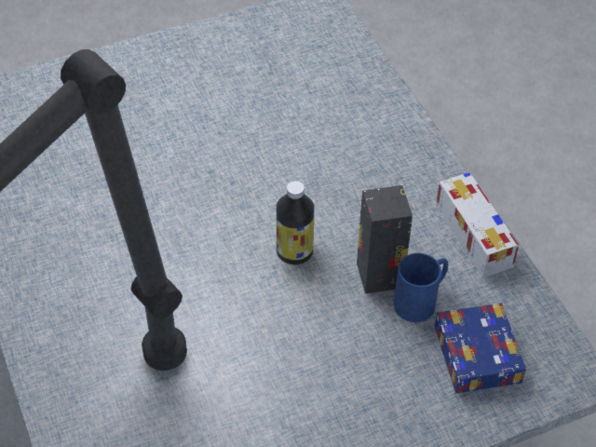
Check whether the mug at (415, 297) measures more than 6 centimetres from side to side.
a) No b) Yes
b
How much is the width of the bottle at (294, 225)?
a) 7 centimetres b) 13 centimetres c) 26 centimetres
a
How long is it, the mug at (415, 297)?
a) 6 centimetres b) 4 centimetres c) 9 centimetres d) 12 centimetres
d
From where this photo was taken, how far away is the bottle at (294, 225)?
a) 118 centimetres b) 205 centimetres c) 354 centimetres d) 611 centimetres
b
